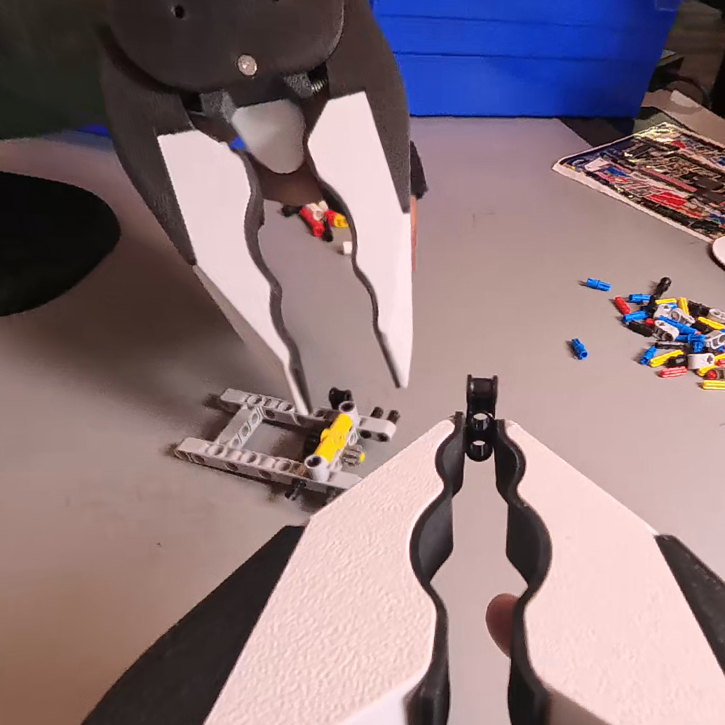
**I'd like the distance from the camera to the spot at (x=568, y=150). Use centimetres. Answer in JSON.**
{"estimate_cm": 54.1}

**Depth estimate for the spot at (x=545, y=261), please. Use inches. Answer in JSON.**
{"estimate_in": 15.5}

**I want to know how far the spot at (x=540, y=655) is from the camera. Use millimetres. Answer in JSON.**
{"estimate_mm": 64}

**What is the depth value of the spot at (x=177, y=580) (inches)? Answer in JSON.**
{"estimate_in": 8.7}

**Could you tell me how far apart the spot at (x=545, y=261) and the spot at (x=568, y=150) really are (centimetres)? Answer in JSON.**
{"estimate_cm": 20.3}

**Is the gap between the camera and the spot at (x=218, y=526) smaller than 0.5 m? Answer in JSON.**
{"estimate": true}

